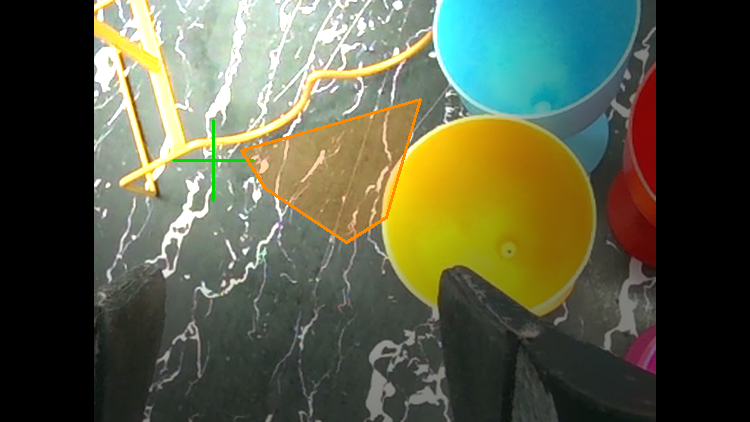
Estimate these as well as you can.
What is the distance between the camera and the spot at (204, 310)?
18.5 in
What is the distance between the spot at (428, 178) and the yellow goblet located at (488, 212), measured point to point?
2.3 in
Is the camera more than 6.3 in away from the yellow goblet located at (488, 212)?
Yes
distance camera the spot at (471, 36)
12.2 in
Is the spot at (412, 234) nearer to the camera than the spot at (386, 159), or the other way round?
The spot at (412, 234)
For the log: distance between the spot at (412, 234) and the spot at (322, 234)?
6.9 in
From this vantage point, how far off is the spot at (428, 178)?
11.2 in
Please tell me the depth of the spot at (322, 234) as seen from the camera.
17.9 in
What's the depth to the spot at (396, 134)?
17.8 in
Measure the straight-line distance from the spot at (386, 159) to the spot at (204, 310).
6.9 in
